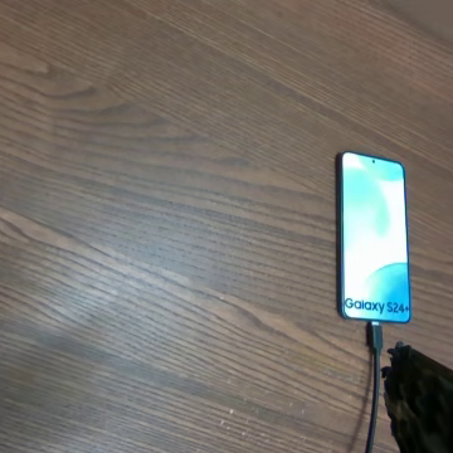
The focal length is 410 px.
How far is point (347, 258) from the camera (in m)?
0.368
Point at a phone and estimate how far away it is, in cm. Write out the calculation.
Pixel: (373, 212)
Edge pixels: (372, 156), (375, 319)
Size in the image = √((375 - 372)² + (319 - 156)²) = 163 px
Real size ≈ 15.6 cm
Depth = focal length × real size / size in the image = 410 × 15.6 / 163 = 39.2 cm
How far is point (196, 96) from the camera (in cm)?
36.3
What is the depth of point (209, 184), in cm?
35.0
